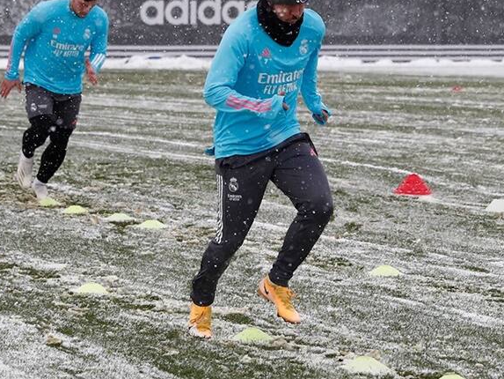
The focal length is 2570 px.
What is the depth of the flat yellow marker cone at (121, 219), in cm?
2006.2
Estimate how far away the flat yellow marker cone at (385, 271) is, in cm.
1643.7
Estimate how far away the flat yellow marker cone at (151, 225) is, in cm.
1950.8
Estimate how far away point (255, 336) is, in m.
12.961
